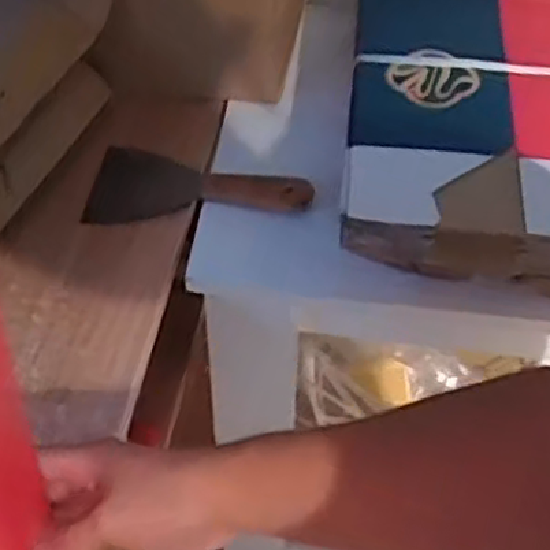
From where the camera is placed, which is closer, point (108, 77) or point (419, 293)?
point (419, 293)

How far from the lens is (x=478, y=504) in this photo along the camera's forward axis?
42.8 cm

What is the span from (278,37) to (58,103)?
0.209 m

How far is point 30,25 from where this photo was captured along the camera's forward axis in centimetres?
71.9

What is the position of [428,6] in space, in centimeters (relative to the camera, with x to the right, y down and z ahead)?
(14.0, -24.5, 79.5)

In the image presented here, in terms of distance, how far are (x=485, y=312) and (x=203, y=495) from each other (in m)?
0.332

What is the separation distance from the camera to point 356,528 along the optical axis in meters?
0.446

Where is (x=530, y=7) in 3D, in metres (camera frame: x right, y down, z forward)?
(0.224, -0.236, 0.777)

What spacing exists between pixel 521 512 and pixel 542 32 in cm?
48.8

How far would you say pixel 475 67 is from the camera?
725mm

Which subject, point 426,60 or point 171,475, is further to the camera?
point 426,60

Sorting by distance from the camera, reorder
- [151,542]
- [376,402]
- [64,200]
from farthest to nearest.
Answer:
[376,402]
[64,200]
[151,542]

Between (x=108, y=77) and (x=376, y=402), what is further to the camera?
(x=376, y=402)

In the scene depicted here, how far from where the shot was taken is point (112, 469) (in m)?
0.470

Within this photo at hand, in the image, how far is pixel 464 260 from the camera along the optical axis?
64.5 centimetres

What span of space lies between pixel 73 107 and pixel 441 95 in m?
0.332

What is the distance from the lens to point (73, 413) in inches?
25.26

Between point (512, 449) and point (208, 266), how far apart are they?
34.8 cm

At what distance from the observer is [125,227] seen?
73.9cm

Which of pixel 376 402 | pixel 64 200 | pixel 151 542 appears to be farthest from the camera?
pixel 376 402

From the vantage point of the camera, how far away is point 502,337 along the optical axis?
73.2 cm

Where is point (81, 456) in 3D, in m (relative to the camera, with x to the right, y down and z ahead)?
(-0.106, 0.099, 0.485)

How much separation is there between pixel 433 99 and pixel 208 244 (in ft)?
0.706
